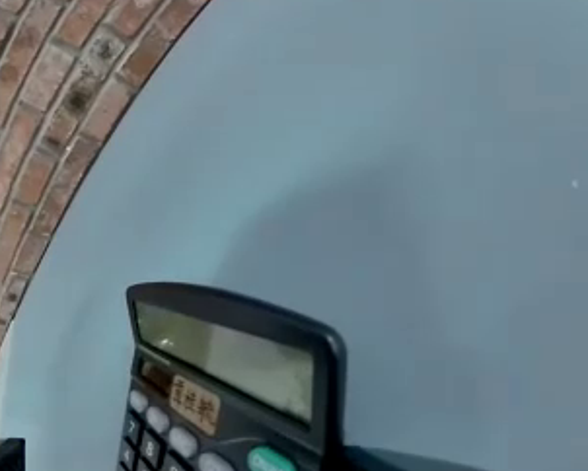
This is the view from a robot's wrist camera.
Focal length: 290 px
### Point (127,164) vs point (359,213): is the first one nearer the camera?
no

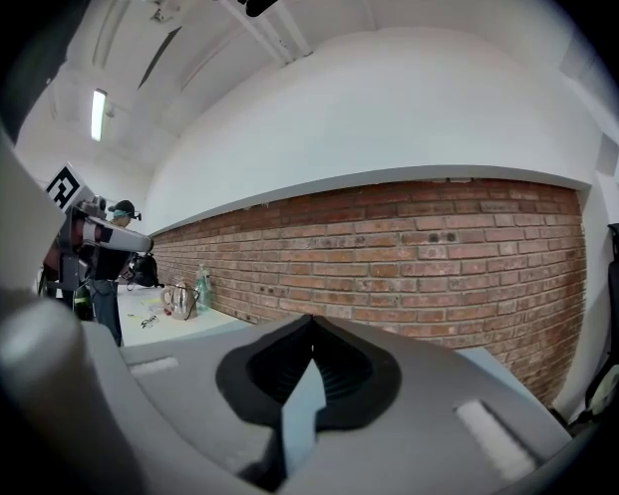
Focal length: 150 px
### Point (244,112) vs point (360,205): is the first one nearer the camera?
no

